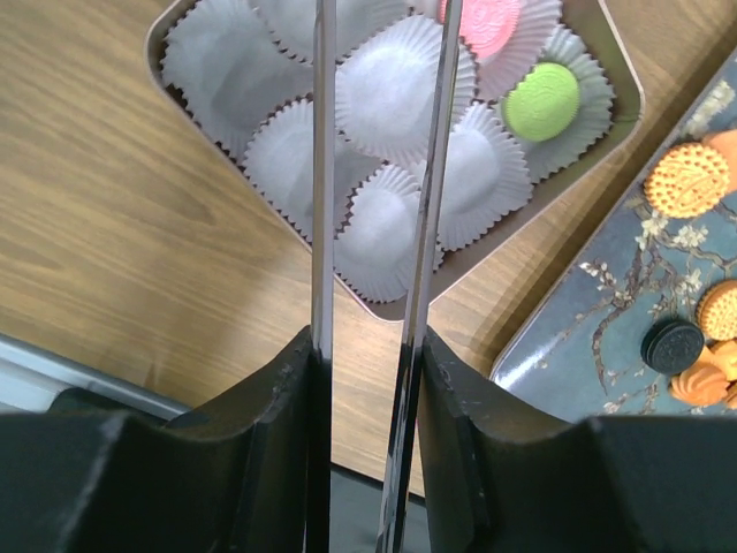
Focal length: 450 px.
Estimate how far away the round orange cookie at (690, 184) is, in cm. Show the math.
Real size ≈ 4.8 cm
Edge pixels: (663, 156), (713, 207)
Apparent size = sqrt((713 - 663)^2 + (207 - 156)^2) = 71 px
Depth = focal length * real size / apparent size = 450 * 4.8 / 71 = 30.4 cm
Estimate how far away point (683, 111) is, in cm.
29.8
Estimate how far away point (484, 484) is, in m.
0.058
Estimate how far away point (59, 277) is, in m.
0.261
